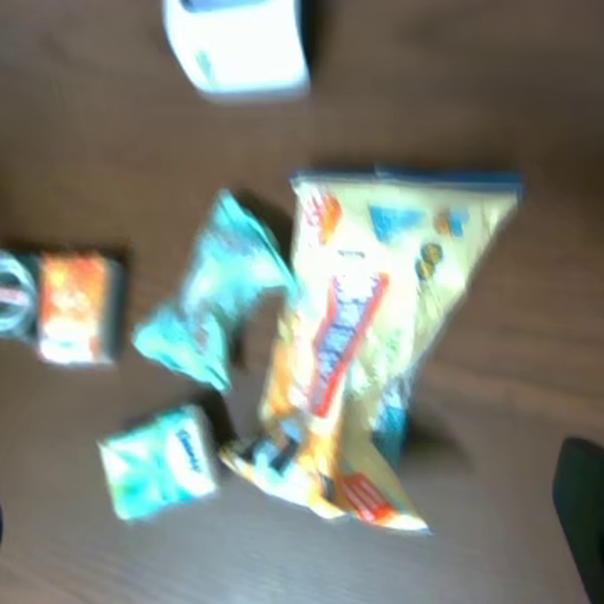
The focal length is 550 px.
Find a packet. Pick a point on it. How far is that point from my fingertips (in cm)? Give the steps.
Where the fingertips would meet: pixel (258, 499), depth ≈ 9.5 cm
Packet: pixel (237, 270), depth ≈ 33.8 cm
Forward = object depth − fingertip depth = 33.8 − 9.5 = 24.3 cm
Right of the fingertips ≈ -1.4 cm
Down from the fingertips ≈ -5.2 cm
Distance = √(forward² + right² + down²) = √(24.3² + (-1.4)² + (-5.2)²) = 24.9 cm
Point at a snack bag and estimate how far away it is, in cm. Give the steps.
Pixel: (393, 232)
Edge pixels: (320, 514), (409, 176)
Apparent size = √((409 − 320)² + (514 − 176)²) = 350 px
Real size ≈ 19.1 cm
Distance from the camera = focal length × real size ÷ apparent size = 550 × 19.1 ÷ 350 = 30.0 cm
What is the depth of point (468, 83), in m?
0.36
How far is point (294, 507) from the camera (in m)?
0.34
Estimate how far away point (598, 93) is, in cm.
33.3
